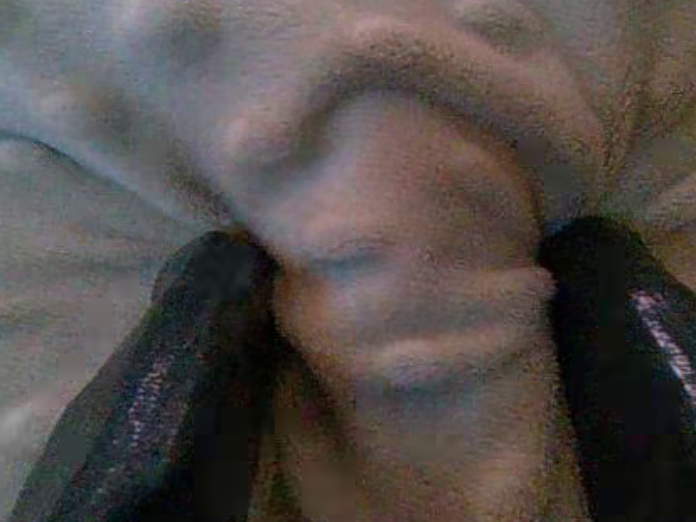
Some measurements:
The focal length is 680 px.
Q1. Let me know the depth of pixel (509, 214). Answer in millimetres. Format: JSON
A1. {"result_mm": 85}

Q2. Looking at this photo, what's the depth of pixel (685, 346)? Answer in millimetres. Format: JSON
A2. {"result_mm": 70}

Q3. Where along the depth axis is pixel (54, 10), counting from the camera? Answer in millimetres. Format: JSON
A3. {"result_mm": 84}

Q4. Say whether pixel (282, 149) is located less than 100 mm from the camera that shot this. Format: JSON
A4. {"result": true}

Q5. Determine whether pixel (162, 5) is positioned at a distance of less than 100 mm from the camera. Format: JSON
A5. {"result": true}

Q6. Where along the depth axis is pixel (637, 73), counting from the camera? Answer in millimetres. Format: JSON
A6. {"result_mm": 87}

